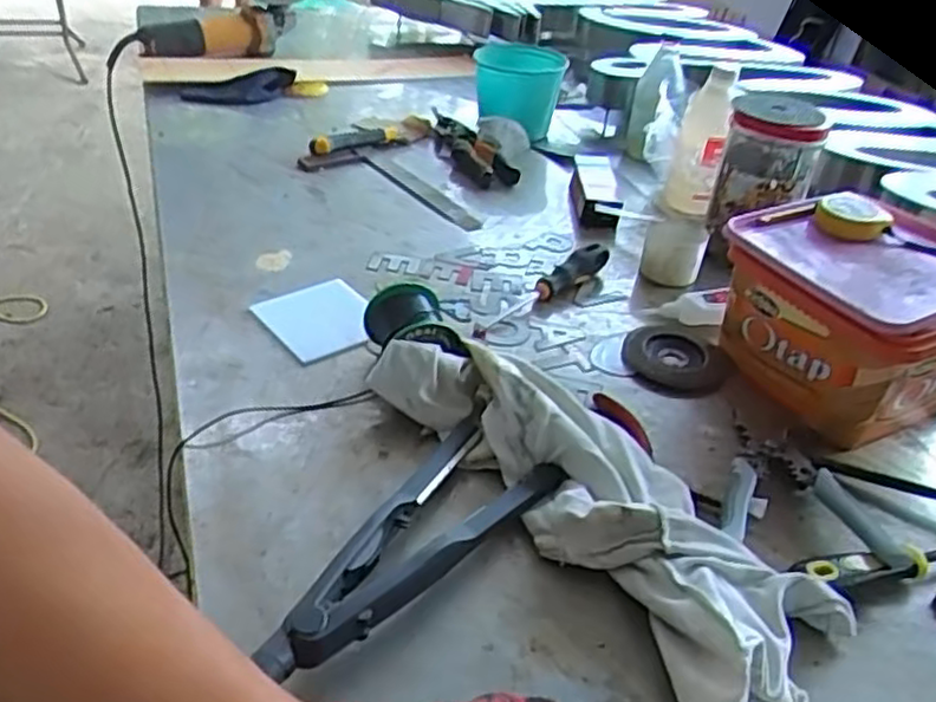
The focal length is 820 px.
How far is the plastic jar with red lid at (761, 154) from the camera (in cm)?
96.9
